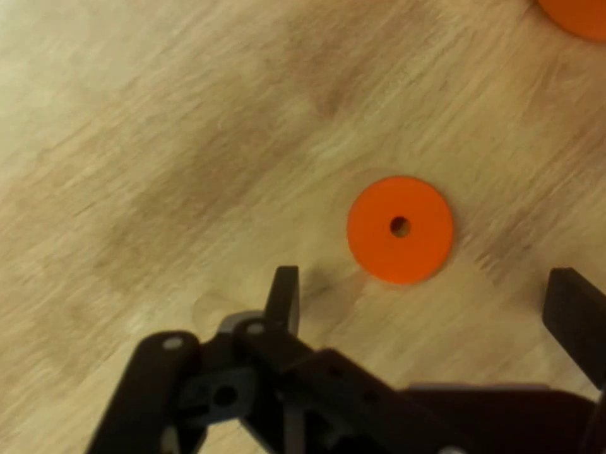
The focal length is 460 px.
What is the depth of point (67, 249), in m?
0.173
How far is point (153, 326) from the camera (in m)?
0.171
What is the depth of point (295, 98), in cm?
17.1
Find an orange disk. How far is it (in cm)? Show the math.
Position in the image: (399, 218)
Endpoints: (400, 176), (400, 283)
Apparent span = 283 - 176 = 107 px
Real span ≈ 3.6 cm
Distance from the camera = focal length × real span / apparent span = 460 × 3.6 / 107 = 15.5 cm
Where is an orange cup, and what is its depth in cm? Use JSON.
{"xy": [601, 19], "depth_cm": 14.7}
